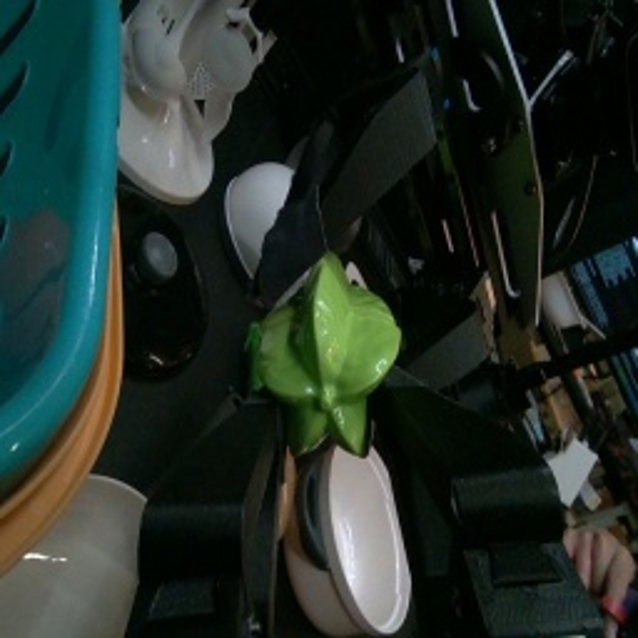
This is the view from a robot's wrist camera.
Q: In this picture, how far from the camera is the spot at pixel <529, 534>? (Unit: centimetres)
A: 7 centimetres
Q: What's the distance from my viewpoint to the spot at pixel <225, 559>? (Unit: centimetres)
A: 7 centimetres
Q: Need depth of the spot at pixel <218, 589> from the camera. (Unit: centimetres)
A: 7 centimetres
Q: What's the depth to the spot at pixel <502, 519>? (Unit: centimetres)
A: 7 centimetres
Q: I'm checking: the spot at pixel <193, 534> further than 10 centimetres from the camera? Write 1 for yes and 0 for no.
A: 0
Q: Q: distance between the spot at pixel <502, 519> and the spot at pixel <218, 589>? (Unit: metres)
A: 0.05 metres
